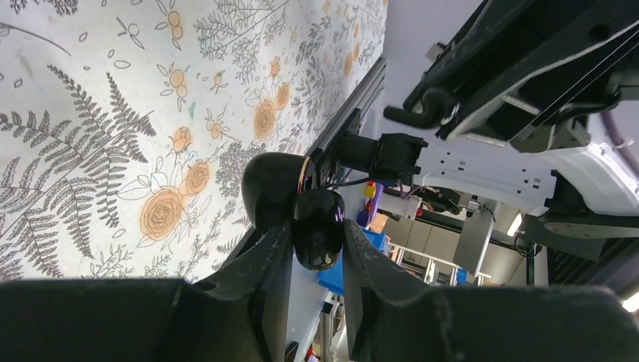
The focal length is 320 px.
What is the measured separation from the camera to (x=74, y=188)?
17.6 cm

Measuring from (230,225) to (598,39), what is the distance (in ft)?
1.016

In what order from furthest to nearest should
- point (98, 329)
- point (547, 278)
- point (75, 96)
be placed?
point (547, 278) → point (75, 96) → point (98, 329)

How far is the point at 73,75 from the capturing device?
0.160 meters

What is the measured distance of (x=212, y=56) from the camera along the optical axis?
246mm

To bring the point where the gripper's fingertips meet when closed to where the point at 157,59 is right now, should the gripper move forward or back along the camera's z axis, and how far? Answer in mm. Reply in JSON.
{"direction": "forward", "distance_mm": 53}

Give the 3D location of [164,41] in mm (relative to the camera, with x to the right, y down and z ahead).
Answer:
(-99, -91, 203)

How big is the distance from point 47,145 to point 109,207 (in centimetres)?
5.3

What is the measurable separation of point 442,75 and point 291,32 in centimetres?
25.4

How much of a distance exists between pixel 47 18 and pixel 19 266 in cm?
12.0

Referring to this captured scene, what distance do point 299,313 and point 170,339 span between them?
2.250 ft

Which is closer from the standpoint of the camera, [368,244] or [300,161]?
[368,244]

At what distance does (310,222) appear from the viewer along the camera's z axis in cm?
12.5

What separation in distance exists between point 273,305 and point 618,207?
47.3 cm

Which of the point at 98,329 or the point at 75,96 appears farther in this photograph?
the point at 75,96

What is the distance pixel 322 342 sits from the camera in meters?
1.002

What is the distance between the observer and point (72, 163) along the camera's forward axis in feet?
0.563

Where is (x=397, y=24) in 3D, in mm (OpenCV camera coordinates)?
(170, -354, 714)

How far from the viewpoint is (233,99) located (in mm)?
284

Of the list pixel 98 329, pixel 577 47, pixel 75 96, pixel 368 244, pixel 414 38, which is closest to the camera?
pixel 98 329

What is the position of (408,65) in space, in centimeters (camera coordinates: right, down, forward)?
(21.0, -28.3, 77.3)

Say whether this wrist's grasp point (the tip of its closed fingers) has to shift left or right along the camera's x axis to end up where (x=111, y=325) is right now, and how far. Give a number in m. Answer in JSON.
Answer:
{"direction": "left", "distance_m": 0.018}

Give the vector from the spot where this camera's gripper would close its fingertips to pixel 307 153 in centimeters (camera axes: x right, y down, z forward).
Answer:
(-1.7, -6.5, 33.3)

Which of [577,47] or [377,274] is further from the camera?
[577,47]

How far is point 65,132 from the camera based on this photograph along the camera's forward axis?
16.4cm

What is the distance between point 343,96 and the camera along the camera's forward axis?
56.3 centimetres

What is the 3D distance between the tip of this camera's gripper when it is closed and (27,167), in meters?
0.140
